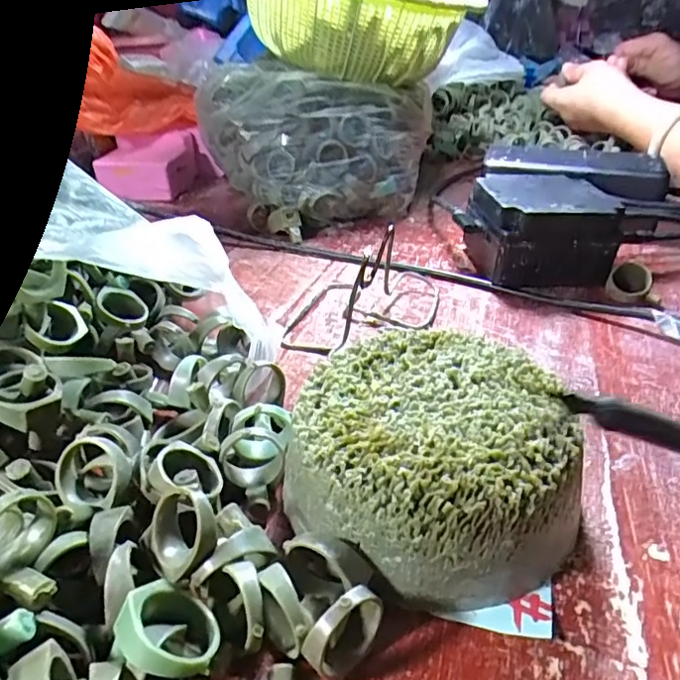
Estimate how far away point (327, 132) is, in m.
0.42
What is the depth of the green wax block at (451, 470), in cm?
21.1
